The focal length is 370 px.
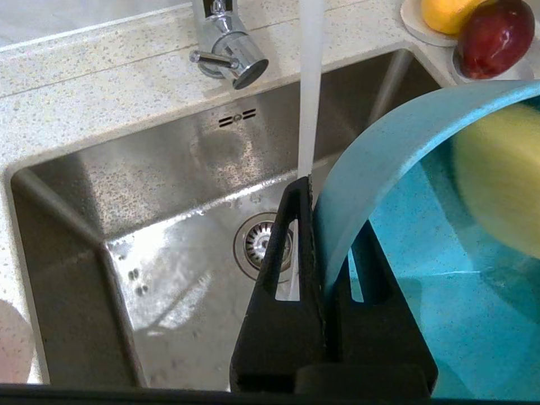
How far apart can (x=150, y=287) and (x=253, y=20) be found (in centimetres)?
40.4

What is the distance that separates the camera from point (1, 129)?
0.42 m

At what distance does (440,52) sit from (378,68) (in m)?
0.10

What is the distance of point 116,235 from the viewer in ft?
1.77

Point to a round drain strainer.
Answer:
[261, 244]

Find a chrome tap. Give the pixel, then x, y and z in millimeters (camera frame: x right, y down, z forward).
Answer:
(224, 42), at (-48, -172, 397)

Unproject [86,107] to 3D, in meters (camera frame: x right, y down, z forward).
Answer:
(-0.217, -0.113, 0.440)

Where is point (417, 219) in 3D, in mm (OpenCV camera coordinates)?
(70, 8, 171)

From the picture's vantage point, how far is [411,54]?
48.6 centimetres

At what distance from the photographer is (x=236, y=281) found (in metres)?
0.54

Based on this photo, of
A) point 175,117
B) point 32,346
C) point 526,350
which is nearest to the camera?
point 526,350

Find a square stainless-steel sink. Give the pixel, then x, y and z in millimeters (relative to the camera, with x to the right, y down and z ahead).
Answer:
(154, 236), at (-173, 52, 558)

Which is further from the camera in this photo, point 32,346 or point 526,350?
point 32,346

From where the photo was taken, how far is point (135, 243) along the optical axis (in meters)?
0.55

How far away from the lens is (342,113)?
0.54 meters

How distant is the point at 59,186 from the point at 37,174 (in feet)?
0.09

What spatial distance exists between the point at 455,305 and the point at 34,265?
365 mm

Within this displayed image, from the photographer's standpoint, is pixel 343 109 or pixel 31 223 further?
pixel 343 109

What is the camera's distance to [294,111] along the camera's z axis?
1.572 feet

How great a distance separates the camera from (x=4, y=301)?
32.2 cm
